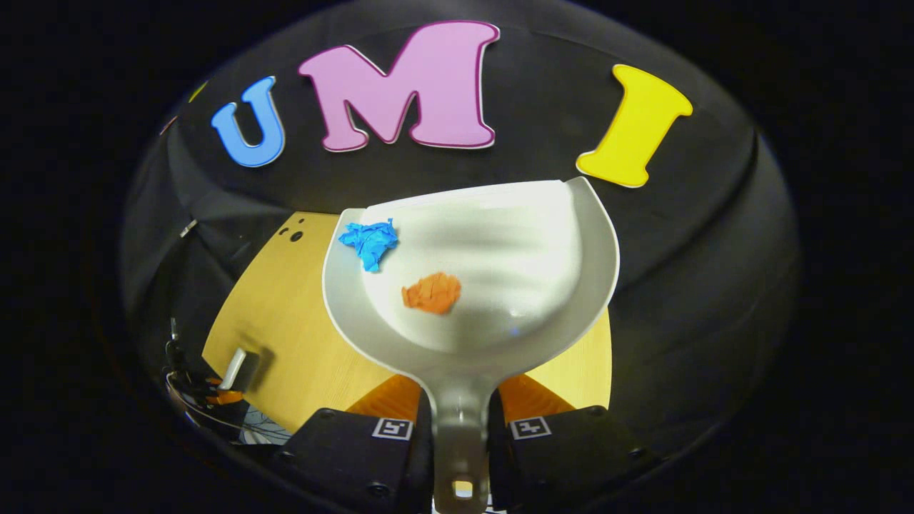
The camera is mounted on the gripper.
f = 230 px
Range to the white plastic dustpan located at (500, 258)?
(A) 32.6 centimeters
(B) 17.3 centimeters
B
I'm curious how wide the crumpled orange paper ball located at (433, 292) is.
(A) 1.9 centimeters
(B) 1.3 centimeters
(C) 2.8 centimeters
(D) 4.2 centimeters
D
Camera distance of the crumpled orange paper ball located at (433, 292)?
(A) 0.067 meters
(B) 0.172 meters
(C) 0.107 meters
B
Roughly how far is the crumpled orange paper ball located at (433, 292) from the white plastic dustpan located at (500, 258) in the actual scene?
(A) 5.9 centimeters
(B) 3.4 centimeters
A
